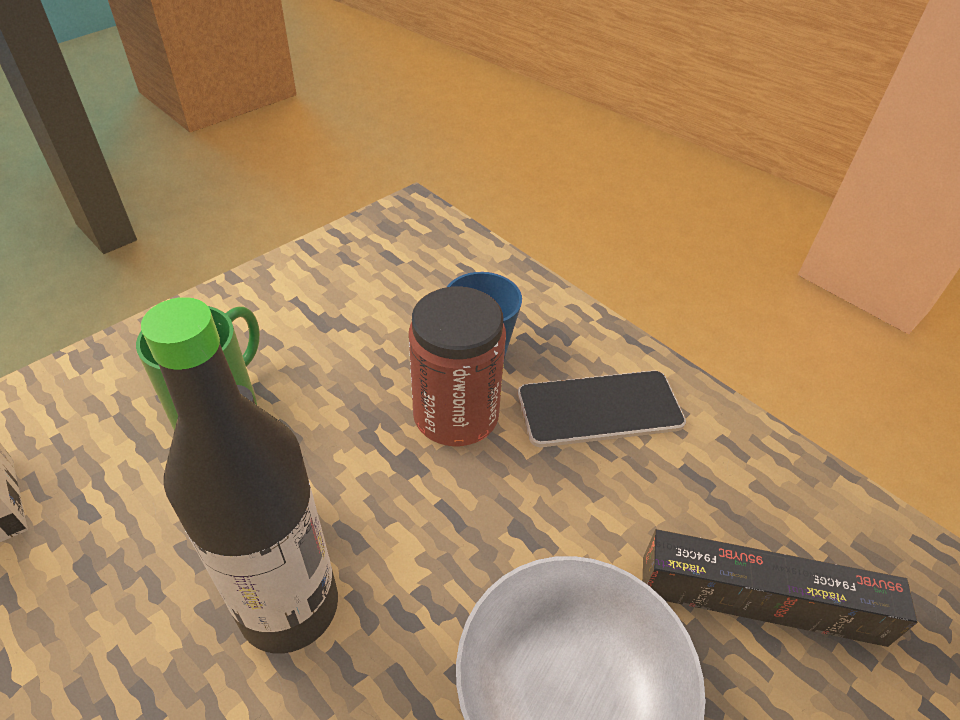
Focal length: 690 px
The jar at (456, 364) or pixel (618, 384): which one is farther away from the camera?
Pixel (618, 384)
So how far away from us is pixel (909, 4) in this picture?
About 81.3 inches
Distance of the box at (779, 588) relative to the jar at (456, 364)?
About 11.5 inches
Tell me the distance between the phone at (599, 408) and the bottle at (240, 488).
About 15.1 inches
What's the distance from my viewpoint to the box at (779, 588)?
About 19.9 inches
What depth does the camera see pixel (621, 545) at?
About 22.7 inches
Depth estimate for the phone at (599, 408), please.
About 26.2 inches
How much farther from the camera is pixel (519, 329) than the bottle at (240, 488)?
About 15.0 inches
